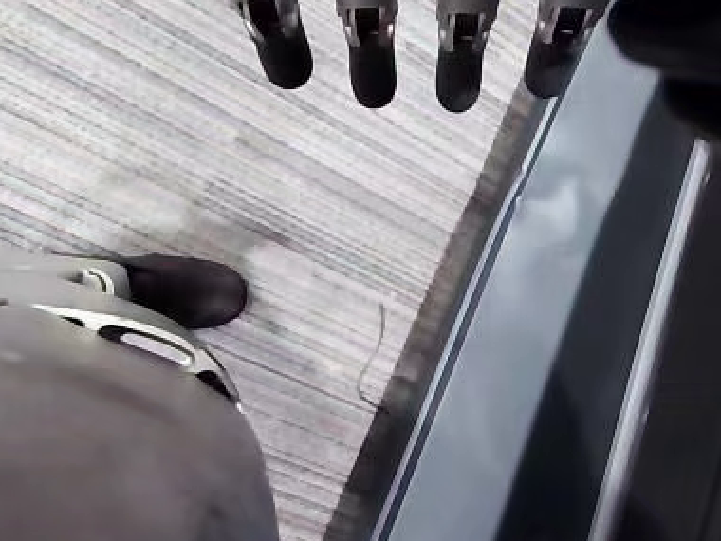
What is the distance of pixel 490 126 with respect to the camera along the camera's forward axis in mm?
631

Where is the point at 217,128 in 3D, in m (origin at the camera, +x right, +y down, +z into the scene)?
(-0.134, -0.137, 0.567)

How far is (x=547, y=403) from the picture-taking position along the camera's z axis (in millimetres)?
497

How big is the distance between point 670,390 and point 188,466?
1.596 ft

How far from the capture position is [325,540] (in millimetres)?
583

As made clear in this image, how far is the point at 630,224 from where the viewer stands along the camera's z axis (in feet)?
1.707

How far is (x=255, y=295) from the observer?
1.884 ft

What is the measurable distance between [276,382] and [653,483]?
0.364 metres

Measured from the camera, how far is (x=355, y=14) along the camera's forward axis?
0.145 meters

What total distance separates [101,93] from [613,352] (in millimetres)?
521

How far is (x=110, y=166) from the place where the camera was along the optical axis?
21.60 inches

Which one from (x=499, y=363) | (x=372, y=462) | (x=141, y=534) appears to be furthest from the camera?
(x=372, y=462)

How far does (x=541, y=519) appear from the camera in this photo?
0.492 meters

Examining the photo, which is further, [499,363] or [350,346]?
[350,346]

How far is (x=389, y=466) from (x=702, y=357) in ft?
1.048

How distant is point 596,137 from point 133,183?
42.9 centimetres

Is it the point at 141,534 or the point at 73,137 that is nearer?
the point at 141,534

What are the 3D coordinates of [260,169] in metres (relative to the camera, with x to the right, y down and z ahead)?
(-0.095, -0.099, 0.576)

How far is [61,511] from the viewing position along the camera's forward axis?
0.137m

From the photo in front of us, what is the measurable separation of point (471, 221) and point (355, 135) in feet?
0.509

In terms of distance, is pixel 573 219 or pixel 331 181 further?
pixel 331 181

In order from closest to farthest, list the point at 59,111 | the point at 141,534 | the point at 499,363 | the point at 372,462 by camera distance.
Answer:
the point at 141,534 → the point at 499,363 → the point at 59,111 → the point at 372,462

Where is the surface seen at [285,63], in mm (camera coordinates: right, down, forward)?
(-20, -56, 157)
